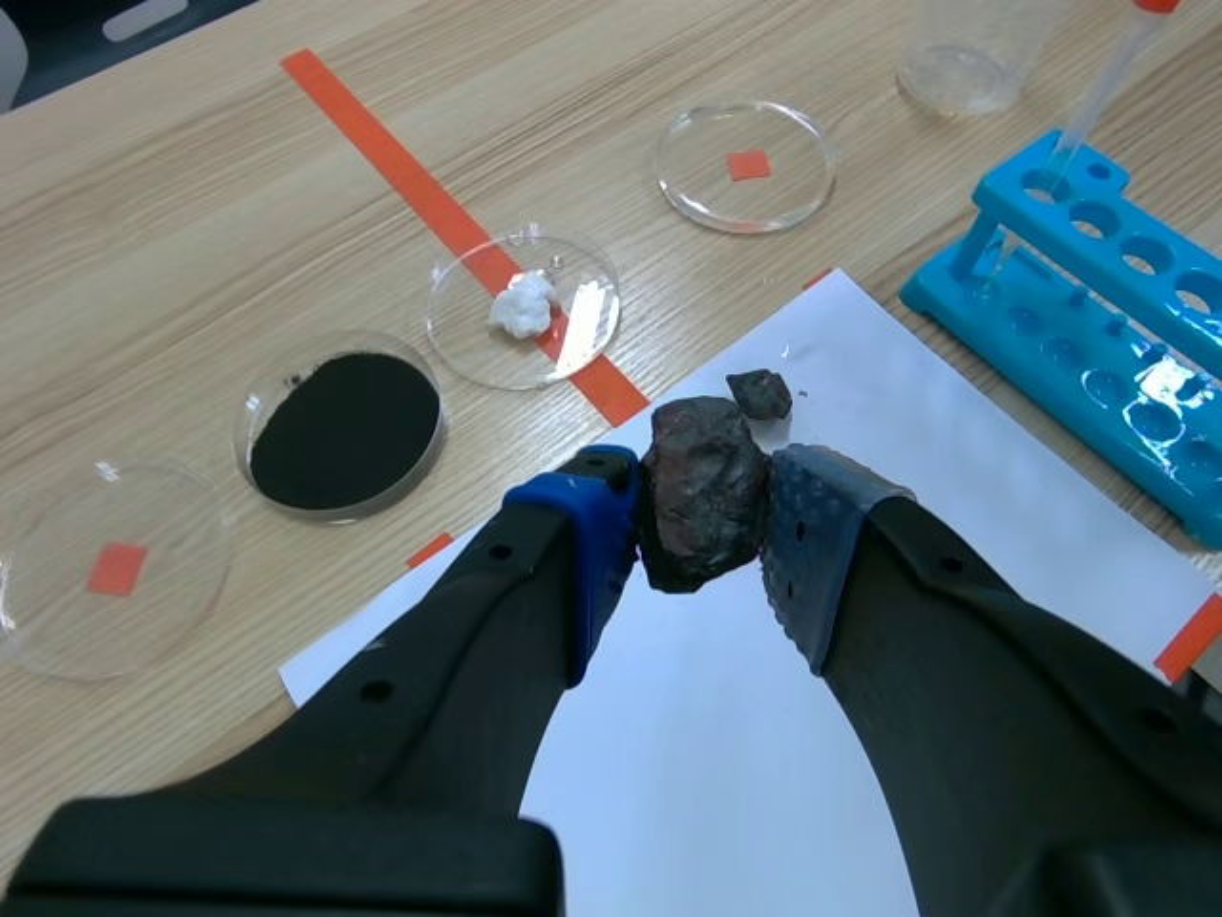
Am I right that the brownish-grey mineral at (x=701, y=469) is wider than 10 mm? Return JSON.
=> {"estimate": true}
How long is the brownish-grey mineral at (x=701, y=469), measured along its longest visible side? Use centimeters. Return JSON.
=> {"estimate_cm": 3.6}
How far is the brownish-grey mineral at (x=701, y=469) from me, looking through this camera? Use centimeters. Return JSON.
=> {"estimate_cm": 13.9}
